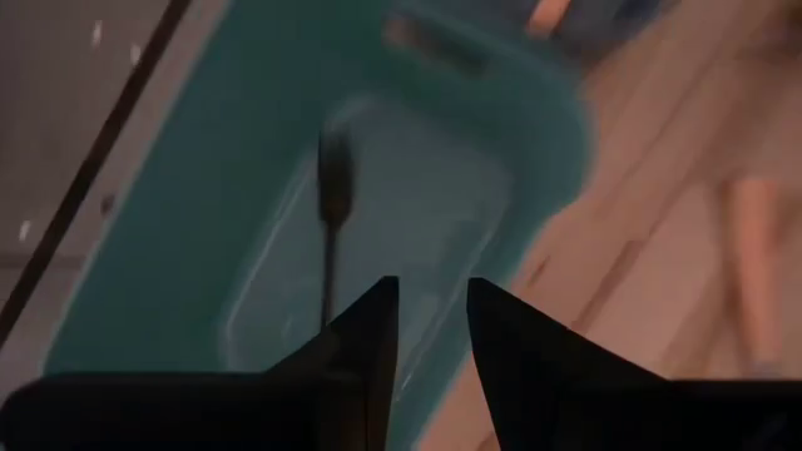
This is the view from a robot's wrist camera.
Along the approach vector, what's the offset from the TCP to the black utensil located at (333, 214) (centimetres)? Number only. 18.0
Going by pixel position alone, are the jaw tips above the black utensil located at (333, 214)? no
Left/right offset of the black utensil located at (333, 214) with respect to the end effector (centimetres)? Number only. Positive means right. -6.1
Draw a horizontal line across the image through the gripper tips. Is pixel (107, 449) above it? no
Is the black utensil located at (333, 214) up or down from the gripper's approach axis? down
